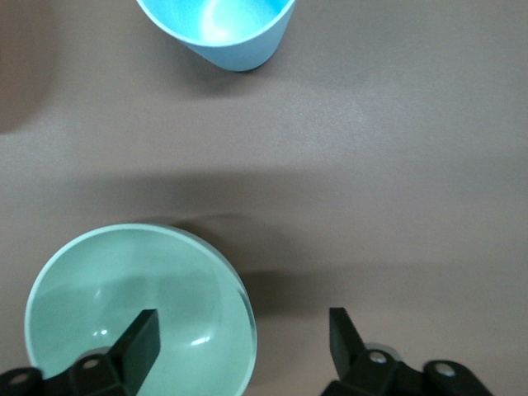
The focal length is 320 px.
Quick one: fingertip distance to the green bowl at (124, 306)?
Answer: 114 mm
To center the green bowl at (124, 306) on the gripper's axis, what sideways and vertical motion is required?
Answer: left 91 mm, down 26 mm
